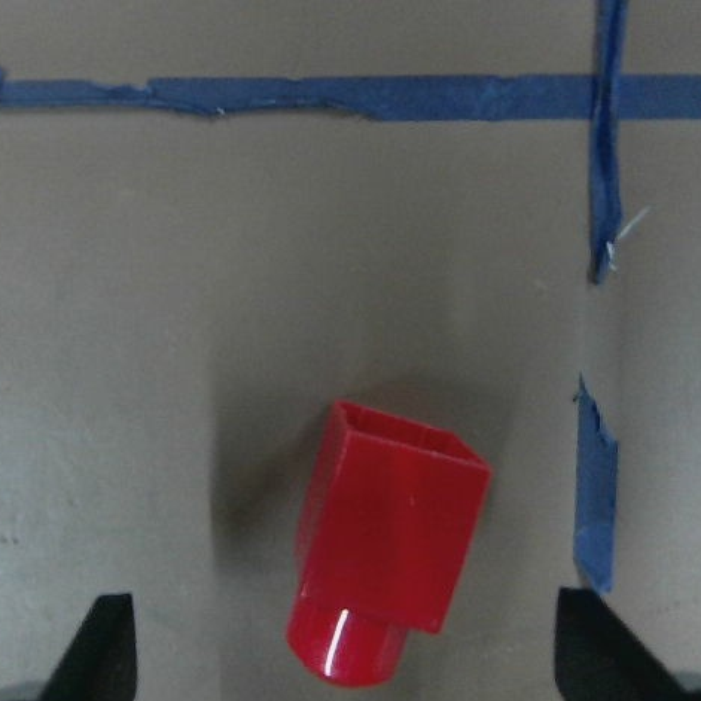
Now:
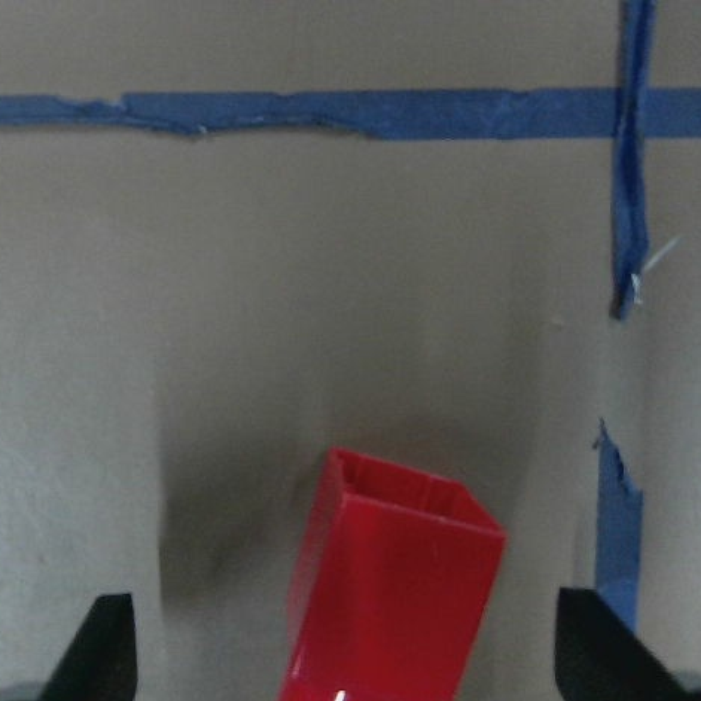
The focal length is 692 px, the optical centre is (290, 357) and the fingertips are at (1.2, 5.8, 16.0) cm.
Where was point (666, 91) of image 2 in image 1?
[637, 77]
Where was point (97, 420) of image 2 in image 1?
[123, 374]
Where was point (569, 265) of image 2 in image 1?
[550, 234]
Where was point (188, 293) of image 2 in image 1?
[207, 259]
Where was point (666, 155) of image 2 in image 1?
[637, 135]
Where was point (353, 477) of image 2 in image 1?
[355, 421]
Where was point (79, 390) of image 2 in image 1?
[107, 347]
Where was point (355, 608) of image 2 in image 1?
[357, 535]
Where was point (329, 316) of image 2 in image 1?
[334, 279]
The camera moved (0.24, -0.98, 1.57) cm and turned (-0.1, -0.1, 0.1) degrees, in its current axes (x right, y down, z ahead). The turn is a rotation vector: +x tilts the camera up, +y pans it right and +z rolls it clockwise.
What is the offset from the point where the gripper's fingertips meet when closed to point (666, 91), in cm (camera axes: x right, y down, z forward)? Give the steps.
In image 1: (637, 77)
Lens distortion: small
With the camera's turn undone = (637, 77) rotated by (0.1, 0.1, -0.1) degrees = (638, 75)
Disparity in x = 638 - 666 = -28 px
Pixels from centre = 638 - 290 = 348 px
Depth = (focal length * move right - pixels from centre * move ahead) / disparity = (692 * 0.24 - 348 * 1.57) / (-28) = (166.08 - 546.36) / (-28) = -380.28 / (-28) = 13.6 cm
Right of the camera = (x - centre x) * depth / focal length = (666 - 290) * 13.6 / 692 = 7.4 cm
Down from the camera = (y - centre y) * depth / focal length = (91 - 357) * 13.6 / 692 = -5.2 cm
From the fingertips = (right, down, depth) - fingertips = (7.4, -5.2, 13.6) - (1.2, 5.8, 16.0) = (6.2, -11.0, -2.4) cm
Would the fingertips close on that exact spot? no
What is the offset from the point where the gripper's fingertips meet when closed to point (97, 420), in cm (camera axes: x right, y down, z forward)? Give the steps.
In image 1: (123, 374)
Lens distortion: small
With the camera's turn undone = (123, 374) rotated by (0.1, 0.1, -0.1) degrees = (124, 373)
Disparity in y = 373 - 420 = -47 px
Pixels from centre = 373 - 357 = 16 px
Depth = (focal length * move down - pixels from centre * move ahead) / disparity = (692 * (-0.98) - 16 * 1.57) / (-47) = (-678.16 - 25.12) / (-47) = -703.28 / (-47) = 15.0 cm
Right of the camera = (x - centre x) * depth / focal length = (97 - 290) * 15.0 / 692 = -4.2 cm
Down from the camera = (y - centre y) * depth / focal length = (420 - 357) * 15.0 / 692 = 1.4 cm
From the fingertips = (right, down, depth) - fingertips = (-4.2, 1.4, 15.0) - (1.2, 5.8, 16.0) = (-5.4, -4.4, -1.0) cm
Would the fingertips close on that exact spot? no
